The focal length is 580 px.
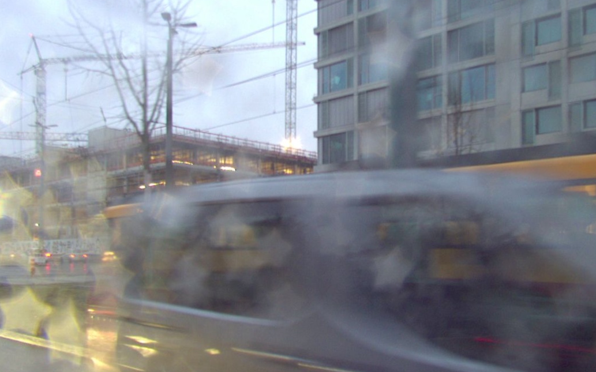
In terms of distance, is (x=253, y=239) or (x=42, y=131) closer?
(x=253, y=239)

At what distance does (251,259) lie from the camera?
2543 mm

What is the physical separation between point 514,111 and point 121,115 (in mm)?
33281

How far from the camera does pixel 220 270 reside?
2.61 metres

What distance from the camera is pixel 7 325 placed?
1014 cm

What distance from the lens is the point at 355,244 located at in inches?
73.5

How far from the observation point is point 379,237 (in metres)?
1.94

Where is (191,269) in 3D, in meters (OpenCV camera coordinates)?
(-0.51, 0.39, 2.73)

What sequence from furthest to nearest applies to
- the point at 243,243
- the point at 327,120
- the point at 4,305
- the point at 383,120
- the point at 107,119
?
1. the point at 327,120
2. the point at 383,120
3. the point at 4,305
4. the point at 107,119
5. the point at 243,243

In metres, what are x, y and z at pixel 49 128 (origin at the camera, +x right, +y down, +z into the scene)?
(-22.34, -4.94, 53.12)

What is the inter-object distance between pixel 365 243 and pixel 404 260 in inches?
6.0

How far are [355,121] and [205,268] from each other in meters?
47.5

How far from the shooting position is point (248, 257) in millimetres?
2625

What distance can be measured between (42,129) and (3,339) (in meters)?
48.1

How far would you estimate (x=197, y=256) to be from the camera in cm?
273

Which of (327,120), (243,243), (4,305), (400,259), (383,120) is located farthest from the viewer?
(327,120)

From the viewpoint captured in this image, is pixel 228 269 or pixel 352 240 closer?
pixel 352 240

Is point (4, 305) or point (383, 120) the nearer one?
point (4, 305)

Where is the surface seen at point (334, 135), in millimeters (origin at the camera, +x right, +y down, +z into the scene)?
(3280, -4238, 51137)

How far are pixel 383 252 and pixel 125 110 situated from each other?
337 inches

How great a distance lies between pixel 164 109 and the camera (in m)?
9.79

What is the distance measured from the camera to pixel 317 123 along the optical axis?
2083 inches

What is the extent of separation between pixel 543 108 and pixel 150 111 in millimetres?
32837
